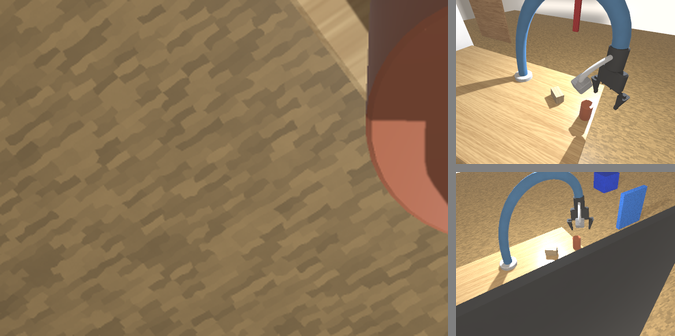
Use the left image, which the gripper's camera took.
I'm trying to tell which is farther from the camera, the surface at (399,290) or the surface at (443,25).

The surface at (399,290)

Compute the depth of the surface at (276,330) in camera coordinates.

Roughly 113.6 centimetres

In the actual world, the surface at (276,330) is how far from the surface at (399,290)?

Roughly 18.4 centimetres

distance camera the surface at (325,184)

Roughly 101.8 centimetres

Report the point-to-point distance between the surface at (325,184) and the surface at (443,25).

Roughly 90.3 centimetres

